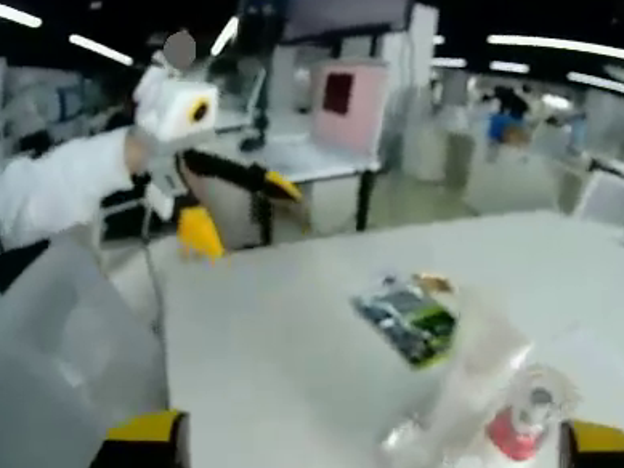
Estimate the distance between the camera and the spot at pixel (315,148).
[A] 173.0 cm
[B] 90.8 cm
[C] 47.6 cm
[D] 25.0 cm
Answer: B
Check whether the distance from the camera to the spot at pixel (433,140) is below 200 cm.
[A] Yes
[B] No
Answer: B
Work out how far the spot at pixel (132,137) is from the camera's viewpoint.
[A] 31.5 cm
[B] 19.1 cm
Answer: A
